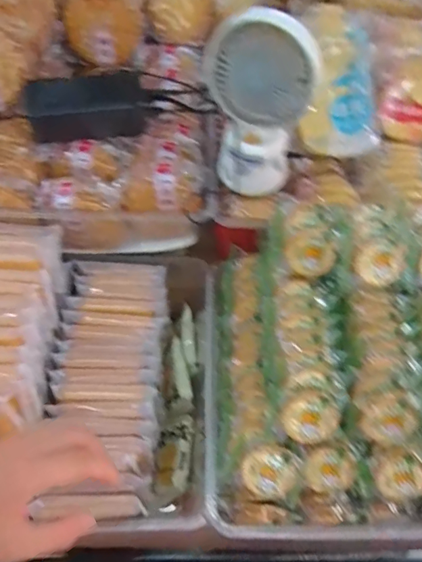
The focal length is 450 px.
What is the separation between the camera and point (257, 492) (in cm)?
42.4

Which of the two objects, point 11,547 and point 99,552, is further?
point 99,552

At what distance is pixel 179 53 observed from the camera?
605 millimetres

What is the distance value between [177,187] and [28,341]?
0.732 feet

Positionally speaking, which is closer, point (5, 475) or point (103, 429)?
point (5, 475)

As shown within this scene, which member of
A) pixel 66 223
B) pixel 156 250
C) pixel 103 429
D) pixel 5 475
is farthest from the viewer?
pixel 156 250

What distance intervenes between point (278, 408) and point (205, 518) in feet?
0.393

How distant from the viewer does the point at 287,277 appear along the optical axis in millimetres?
481

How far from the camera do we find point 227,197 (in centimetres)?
51.9

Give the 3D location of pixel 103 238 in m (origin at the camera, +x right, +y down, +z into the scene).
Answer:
(-0.130, -0.051, 0.546)

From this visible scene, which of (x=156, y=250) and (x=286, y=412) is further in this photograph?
(x=156, y=250)

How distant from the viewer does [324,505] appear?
437 mm

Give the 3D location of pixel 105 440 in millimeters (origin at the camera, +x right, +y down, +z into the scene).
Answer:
(-104, 157, 448)

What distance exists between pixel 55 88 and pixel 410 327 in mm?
461

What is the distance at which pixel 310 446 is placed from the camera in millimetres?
431

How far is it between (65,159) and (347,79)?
0.347m

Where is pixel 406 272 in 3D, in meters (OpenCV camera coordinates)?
(0.198, -0.009, 0.457)

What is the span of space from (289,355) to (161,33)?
0.465m

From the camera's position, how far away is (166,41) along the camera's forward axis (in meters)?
0.617

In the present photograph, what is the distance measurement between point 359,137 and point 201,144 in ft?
0.634

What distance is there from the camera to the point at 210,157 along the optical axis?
1.803ft

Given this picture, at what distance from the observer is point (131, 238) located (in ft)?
1.831

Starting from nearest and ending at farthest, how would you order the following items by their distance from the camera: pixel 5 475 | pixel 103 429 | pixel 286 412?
1. pixel 5 475
2. pixel 286 412
3. pixel 103 429
